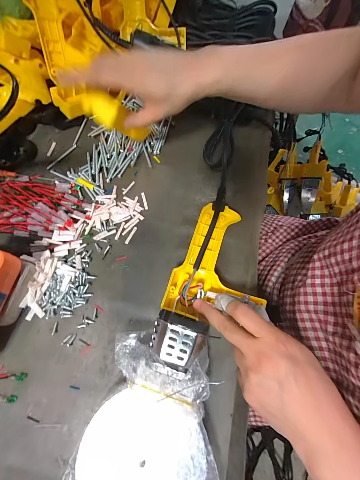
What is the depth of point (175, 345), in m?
0.212
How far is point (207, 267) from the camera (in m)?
0.262
